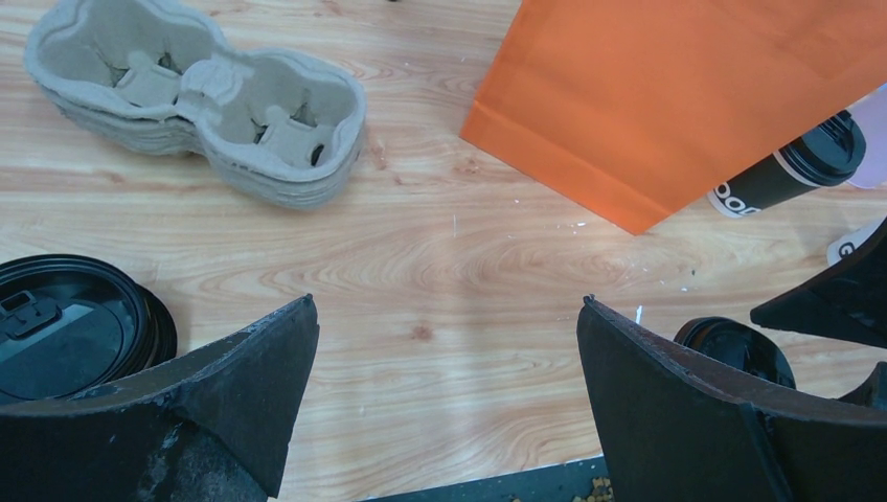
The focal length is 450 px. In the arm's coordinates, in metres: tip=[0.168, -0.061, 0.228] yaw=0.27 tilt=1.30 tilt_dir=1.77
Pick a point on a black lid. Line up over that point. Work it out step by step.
Black lid: at (719, 337)
Spot straight below the gripper: (377, 386)
Error right in the image: about 0.214 m
Error up in the image: about 0.026 m
Image right, in the arm's axes = (cos(yaw), sin(yaw)) = (cos(0.27), sin(0.27)) = (0.964, 0.267)
Image up, in the arm's axes = (-sin(yaw), cos(yaw)) = (-0.267, 0.964)
Move = error right * image right + error up * image up = 0.214 * (0.964, 0.267) + 0.026 * (-0.267, 0.964) = (0.199, 0.082) m
New position = tip + move = (0.168, -0.061) + (0.199, 0.082) = (0.367, 0.021) m
Length of the move = sqrt(0.199^2 + 0.082^2) = 0.215 m
Lined up before moving (within 0.02 m)? 0.215 >= 0.02, so no
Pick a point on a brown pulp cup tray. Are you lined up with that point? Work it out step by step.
Brown pulp cup tray: at (134, 63)
Spot straight below the gripper: (377, 386)
Error right in the image: about -0.208 m
Error up in the image: about 0.228 m
Image right, in the arm's axes = (cos(yaw), sin(yaw)) = (cos(0.27), sin(0.27)) = (0.964, 0.267)
Image up, in the arm's axes = (-sin(yaw), cos(yaw)) = (-0.267, 0.964)
Move = error right * image right + error up * image up = -0.208 * (0.964, 0.267) + 0.228 * (-0.267, 0.964) = (-0.261, 0.164) m
New position = tip + move = (0.168, -0.061) + (-0.261, 0.164) = (-0.093, 0.103) m
Length of the move = sqrt((-0.261)^2 + 0.164^2) = 0.308 m
Lined up (within 0.02 m)? 0.308 >= 0.02, so no
